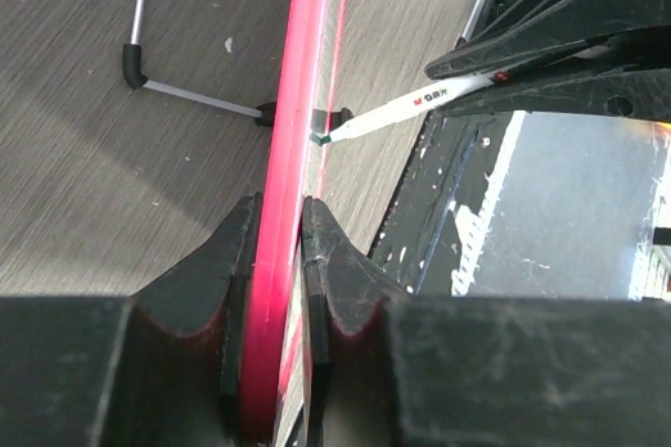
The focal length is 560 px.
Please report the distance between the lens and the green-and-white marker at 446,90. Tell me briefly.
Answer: Somewhere near 24.0cm.
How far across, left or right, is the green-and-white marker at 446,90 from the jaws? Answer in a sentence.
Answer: I'd say 7.2cm to the right.
